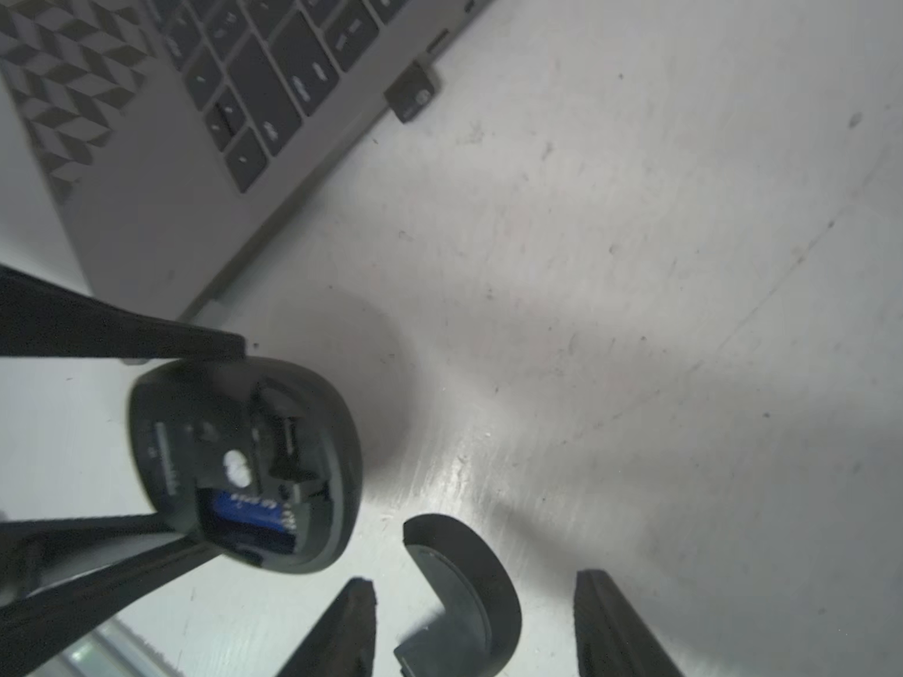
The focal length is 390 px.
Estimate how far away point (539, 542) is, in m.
0.12
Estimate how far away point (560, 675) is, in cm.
12.3
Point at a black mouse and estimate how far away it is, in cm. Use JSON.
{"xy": [245, 465], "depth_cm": 12.7}
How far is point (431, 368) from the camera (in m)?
0.13
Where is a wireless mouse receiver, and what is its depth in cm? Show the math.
Position in the image: (411, 91)
Endpoints: (392, 109), (434, 73)
Size in the image = sqrt((434 - 392)**2 + (109 - 73)**2) = 55 px
Actual size ~ 1.7 cm
Depth = focal length * actual size / size in the image = 390 * 1.7 / 55 = 12.1 cm
